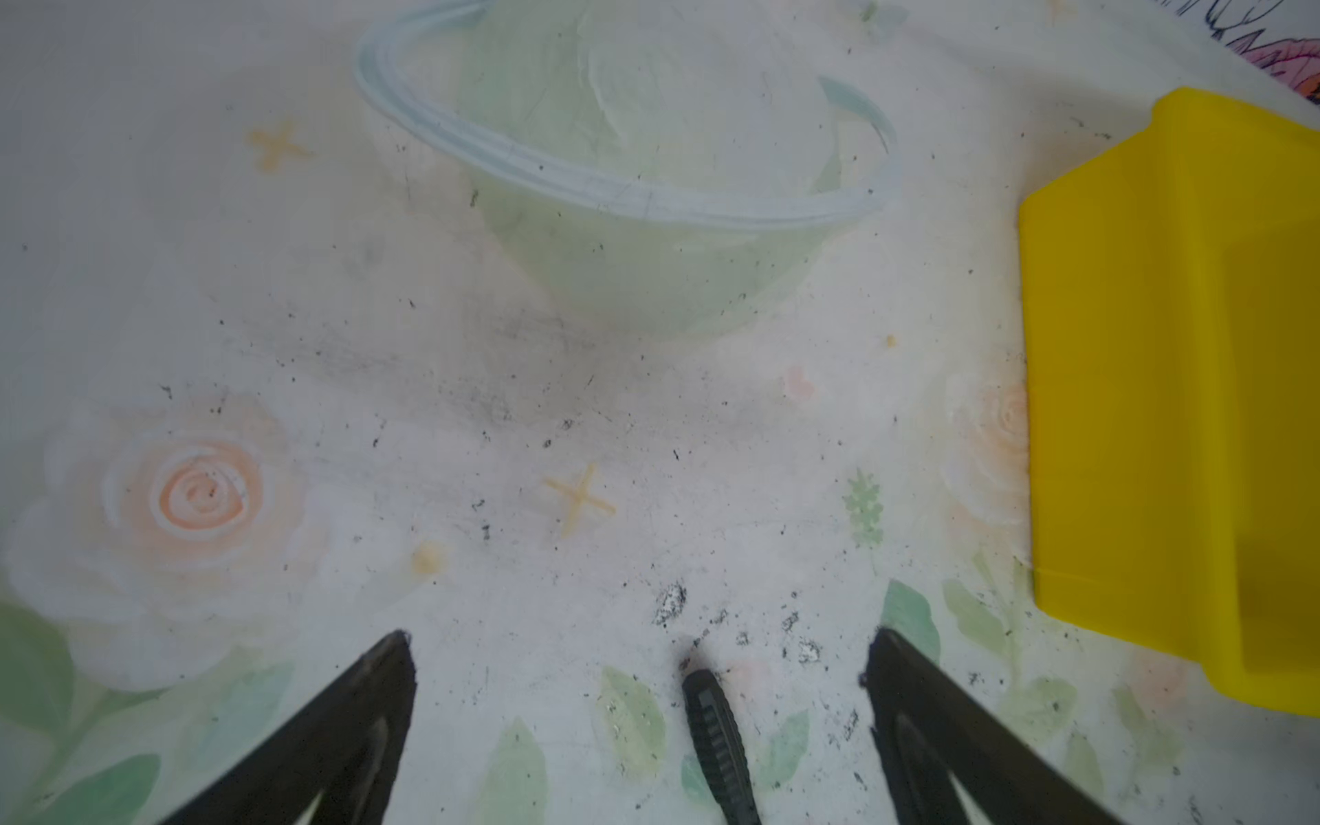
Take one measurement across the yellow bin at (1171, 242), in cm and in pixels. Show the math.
True span ≈ 22.1 cm
Edge pixels: (1169, 95), (1169, 652)
Span in pixels = 652 - 95 = 557 px
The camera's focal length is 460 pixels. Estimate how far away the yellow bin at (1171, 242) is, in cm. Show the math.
Depth = focal length * true span / span in pixels = 460 * 22.1 / 557 = 18.3 cm
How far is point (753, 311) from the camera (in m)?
0.231
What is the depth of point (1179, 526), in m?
0.184
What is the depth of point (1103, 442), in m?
0.217
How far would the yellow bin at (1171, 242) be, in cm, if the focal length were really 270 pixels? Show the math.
Depth = focal length * true span / span in pixels = 270 * 22.1 / 557 = 10.7 cm
